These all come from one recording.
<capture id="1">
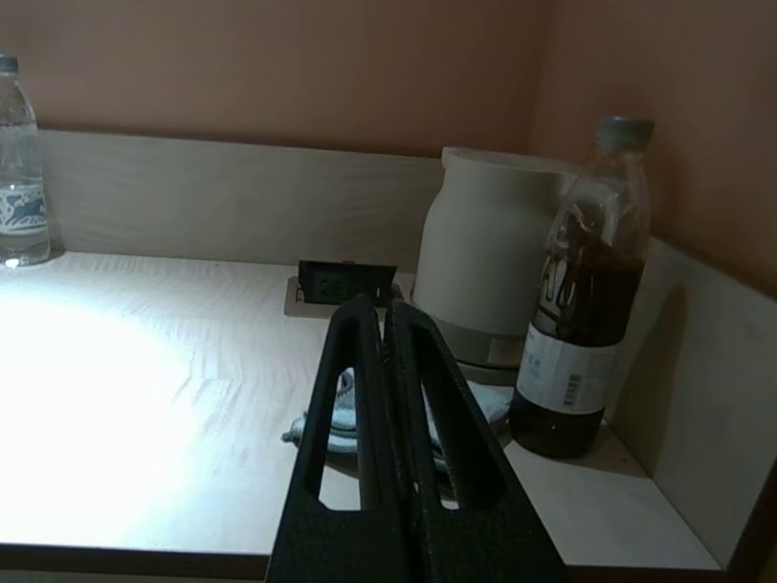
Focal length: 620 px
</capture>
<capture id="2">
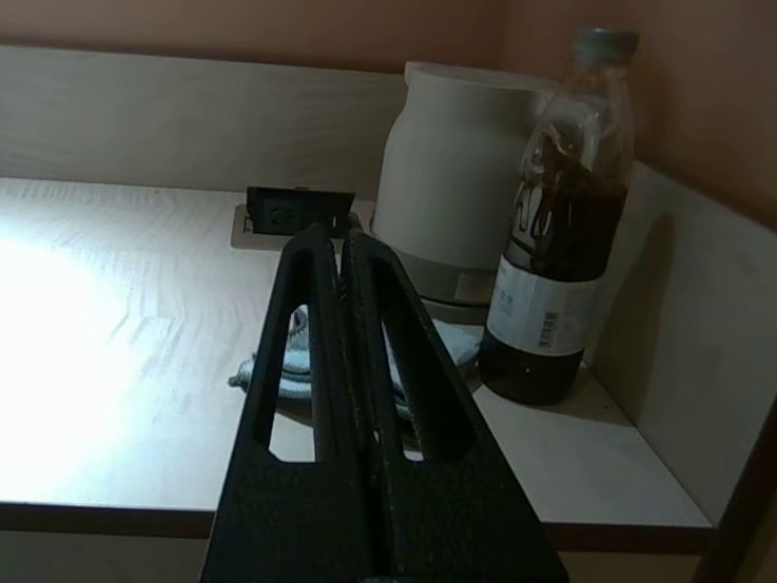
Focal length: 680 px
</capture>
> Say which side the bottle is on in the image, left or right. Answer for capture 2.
right
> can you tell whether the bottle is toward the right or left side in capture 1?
right
